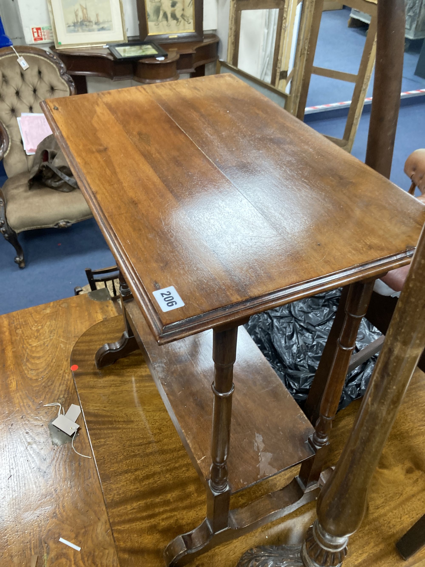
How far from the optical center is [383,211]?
0.74 meters

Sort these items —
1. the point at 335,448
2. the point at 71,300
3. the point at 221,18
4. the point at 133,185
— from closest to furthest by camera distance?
the point at 133,185, the point at 335,448, the point at 71,300, the point at 221,18

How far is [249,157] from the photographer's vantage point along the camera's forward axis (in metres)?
0.87

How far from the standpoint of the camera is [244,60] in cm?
336

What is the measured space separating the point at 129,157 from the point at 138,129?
0.41 ft

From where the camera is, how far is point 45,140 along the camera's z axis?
2.59m

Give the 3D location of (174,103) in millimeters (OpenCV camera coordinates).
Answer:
(-93, -438, 1073)

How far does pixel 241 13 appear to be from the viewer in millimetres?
3006

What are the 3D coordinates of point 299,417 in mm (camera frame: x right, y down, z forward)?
(228, 349, 1151)

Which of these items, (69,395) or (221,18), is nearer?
(69,395)

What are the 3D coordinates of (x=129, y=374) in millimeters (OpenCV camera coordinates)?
(-296, 327, 1583)

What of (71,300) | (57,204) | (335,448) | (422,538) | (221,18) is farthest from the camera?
(221,18)

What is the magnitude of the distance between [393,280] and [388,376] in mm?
620

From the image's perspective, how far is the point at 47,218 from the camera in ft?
8.21

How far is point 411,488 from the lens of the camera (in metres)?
1.26

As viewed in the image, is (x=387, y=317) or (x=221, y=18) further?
(x=221, y=18)

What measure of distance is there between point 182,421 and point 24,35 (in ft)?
9.18

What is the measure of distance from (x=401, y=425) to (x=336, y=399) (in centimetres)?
60

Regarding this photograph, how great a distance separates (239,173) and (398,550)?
3.40 feet

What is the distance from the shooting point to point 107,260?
2.72 m

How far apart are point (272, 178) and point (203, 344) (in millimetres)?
654

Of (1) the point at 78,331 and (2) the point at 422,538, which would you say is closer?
(2) the point at 422,538

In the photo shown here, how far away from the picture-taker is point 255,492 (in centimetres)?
126
